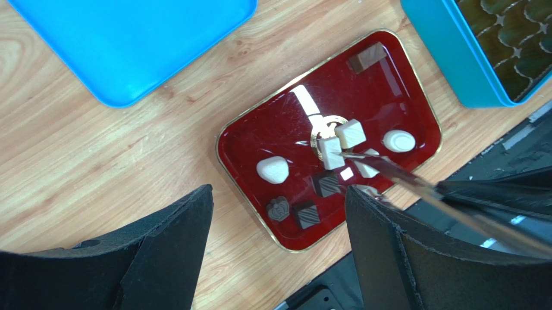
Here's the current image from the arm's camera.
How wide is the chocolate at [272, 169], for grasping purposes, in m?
0.033 meters
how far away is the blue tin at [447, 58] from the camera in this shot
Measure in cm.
32.5 centimeters
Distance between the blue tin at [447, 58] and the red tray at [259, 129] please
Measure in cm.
23.6 centimeters
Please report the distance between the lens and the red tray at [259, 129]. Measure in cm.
30.5 centimeters
